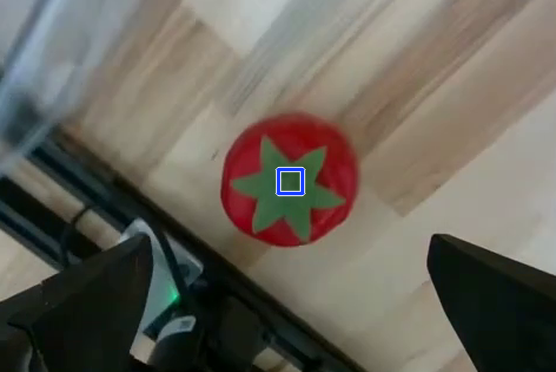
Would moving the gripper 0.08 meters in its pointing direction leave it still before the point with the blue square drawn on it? No.
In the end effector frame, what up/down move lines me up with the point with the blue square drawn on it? Up 0.002 meters.
